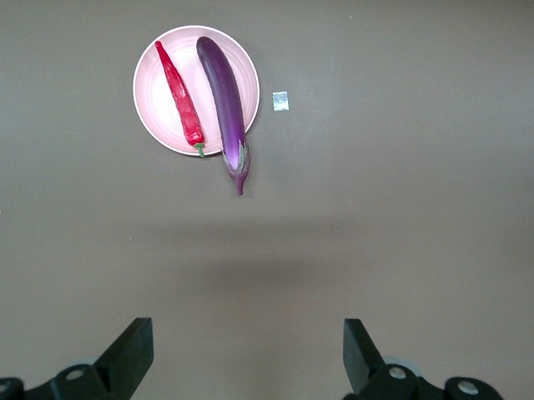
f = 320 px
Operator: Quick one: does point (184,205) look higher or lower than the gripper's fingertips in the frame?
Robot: Higher.
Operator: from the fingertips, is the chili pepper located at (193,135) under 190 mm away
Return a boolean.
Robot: False
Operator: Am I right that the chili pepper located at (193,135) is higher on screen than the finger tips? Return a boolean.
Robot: True.
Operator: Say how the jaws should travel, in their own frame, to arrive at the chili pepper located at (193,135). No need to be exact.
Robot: 109 mm to the left / 139 mm up / 358 mm forward.
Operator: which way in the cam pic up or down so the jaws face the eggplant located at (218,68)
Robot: Up.
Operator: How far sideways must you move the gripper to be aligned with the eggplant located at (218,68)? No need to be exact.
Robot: 65 mm to the left.
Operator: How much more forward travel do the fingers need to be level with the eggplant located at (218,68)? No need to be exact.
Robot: 324 mm.
